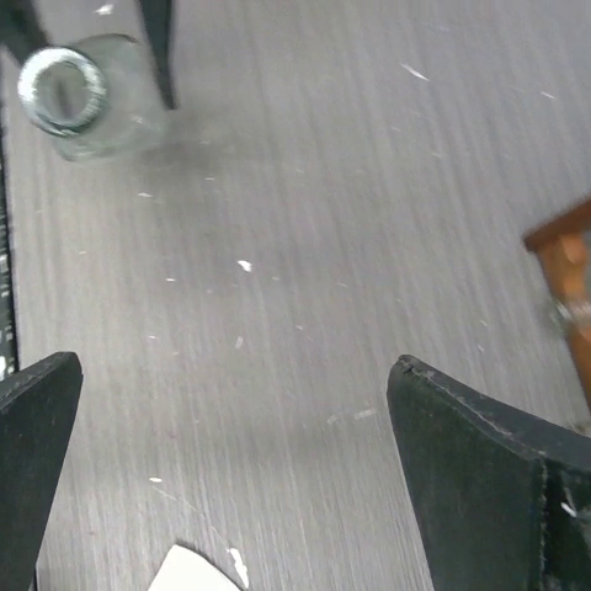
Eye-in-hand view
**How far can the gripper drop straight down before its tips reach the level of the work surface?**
The drop is 279 millimeters.

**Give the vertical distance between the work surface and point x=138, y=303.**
It's 0 millimeters up.

